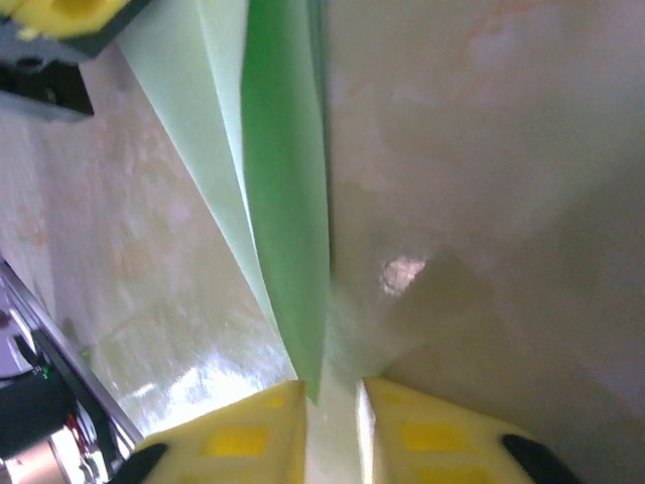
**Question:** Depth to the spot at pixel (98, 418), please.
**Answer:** 0.316 metres

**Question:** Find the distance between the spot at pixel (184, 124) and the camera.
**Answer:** 0.117 metres

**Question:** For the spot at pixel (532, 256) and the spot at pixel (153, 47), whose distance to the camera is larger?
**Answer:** the spot at pixel (153, 47)

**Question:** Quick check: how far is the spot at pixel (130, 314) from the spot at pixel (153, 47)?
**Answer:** 0.139 metres

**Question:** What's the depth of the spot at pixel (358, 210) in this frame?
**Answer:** 0.081 metres

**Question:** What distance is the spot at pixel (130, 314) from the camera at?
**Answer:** 0.204 metres

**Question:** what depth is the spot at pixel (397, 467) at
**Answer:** 0.057 metres

